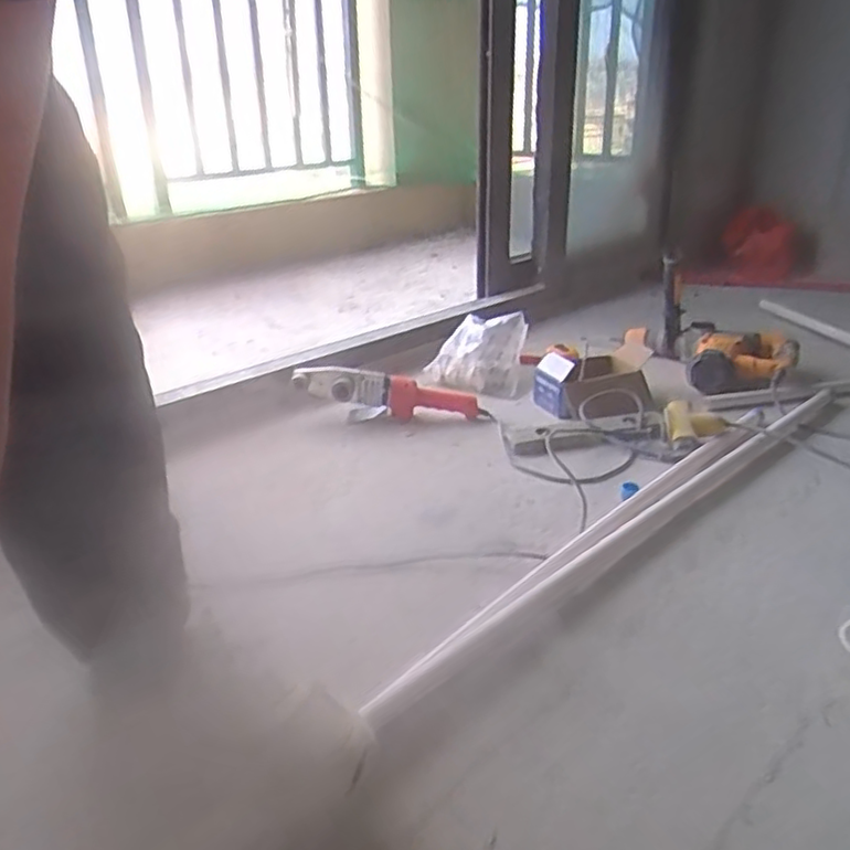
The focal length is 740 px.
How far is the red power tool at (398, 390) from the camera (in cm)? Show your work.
Opposite edges: (295, 370), (477, 418)
Actual size parallel to the image plane ≈ 34.3 cm
Apparent size = √((477 - 295)² + (418 - 370)²) = 188 px
Depth = focal length × actual size / apparent size = 740 × 34.3 / 188 = 135.0 cm
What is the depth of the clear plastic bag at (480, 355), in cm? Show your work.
Opposite edges: (422, 369), (521, 369)
Actual size parallel to the image plane ≈ 19.8 cm
Apparent size = 521 - 422 = 99 px
Depth = focal length × actual size / apparent size = 740 × 19.8 / 99 = 148.0 cm
